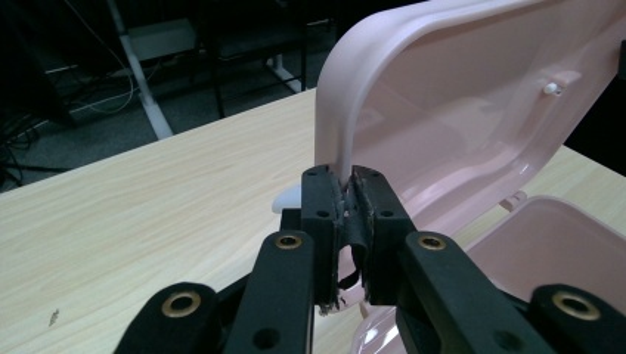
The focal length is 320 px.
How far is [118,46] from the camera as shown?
170.8cm

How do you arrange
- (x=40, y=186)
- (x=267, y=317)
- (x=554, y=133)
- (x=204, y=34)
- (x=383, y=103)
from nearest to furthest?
(x=267, y=317), (x=383, y=103), (x=554, y=133), (x=40, y=186), (x=204, y=34)

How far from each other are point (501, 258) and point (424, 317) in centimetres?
26.5

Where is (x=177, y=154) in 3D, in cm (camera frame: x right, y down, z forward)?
(-20.0, -3.3, 47.7)

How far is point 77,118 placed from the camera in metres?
1.643

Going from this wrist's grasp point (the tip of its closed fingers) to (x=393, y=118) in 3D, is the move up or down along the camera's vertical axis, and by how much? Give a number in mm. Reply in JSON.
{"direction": "up", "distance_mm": 36}

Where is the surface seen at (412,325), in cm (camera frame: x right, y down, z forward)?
(2.2, 3.3, 7.0)

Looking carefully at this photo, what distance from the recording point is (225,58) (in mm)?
1230

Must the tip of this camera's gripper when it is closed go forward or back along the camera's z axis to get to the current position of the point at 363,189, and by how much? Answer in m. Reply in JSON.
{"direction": "back", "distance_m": 0.023}

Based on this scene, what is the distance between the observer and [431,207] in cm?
21.8

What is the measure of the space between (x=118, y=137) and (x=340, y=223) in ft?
5.724

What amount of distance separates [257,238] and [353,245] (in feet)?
1.006

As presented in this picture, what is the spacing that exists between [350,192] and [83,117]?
1.987m

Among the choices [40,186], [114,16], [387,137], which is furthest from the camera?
[114,16]

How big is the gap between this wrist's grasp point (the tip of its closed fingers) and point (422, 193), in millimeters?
123

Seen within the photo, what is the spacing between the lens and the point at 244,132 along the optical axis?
1.703ft

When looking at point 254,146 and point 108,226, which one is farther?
point 254,146

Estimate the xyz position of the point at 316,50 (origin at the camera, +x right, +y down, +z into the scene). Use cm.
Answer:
(3.7, -89.1, 226.6)

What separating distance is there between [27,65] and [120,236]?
1.241 metres

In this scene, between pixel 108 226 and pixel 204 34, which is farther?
pixel 204 34

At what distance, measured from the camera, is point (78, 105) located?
173.0cm

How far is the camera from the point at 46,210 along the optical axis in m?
0.399

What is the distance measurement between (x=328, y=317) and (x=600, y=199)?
399 mm

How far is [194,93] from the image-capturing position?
1.817 m

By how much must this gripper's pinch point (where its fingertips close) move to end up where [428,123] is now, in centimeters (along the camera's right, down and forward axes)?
(5.6, -3.7, 6.8)

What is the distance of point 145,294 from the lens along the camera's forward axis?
323 mm

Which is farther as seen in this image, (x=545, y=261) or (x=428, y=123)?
(x=545, y=261)
